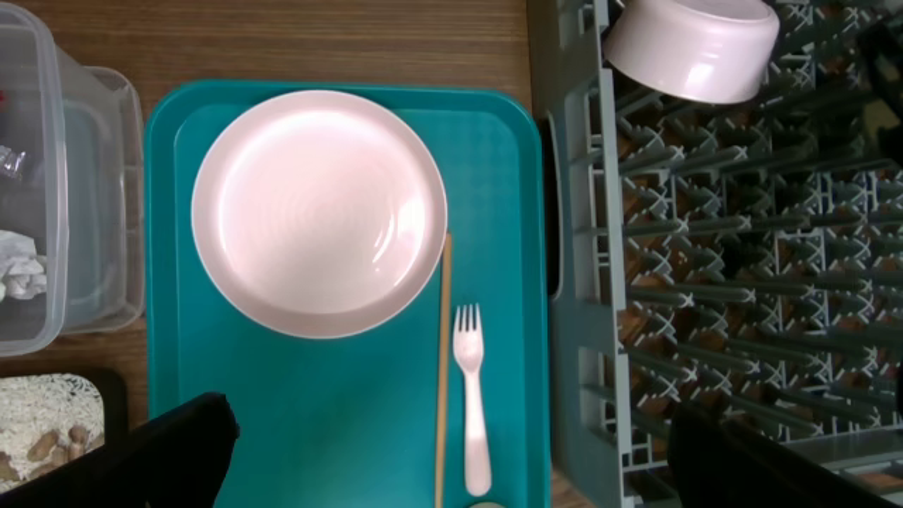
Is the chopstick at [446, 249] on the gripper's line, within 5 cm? No.
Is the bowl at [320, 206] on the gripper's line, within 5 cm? No.
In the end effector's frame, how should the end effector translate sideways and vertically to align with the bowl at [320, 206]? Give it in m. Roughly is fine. It's 0.10 m left and 0.05 m down.
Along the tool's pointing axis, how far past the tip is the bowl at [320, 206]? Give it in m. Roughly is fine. Roughly 0.27 m.
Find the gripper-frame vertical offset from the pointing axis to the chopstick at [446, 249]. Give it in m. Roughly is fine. You'd move 0.09 m down.
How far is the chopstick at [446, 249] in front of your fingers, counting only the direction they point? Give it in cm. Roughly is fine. Around 27 cm forward.
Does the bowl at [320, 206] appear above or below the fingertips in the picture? In the picture, the bowl at [320, 206] is above the fingertips.
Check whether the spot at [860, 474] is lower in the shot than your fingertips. Yes.
